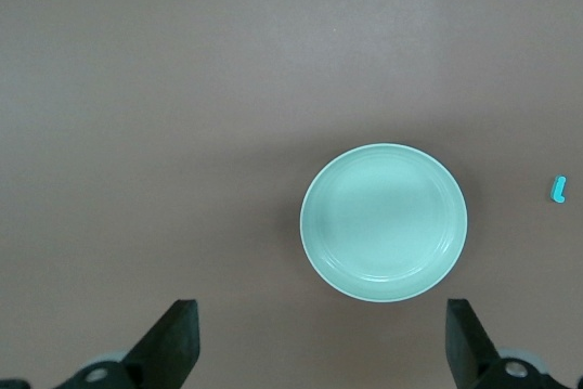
(1) I'm aiming for the green plate at x=384, y=221: left or right from here?
Solution: right
(2) How far is the green plate at x=384, y=221 beyond where the jaws currently end, along the gripper axis (centimeters)? Number only.
Solution: 34.8
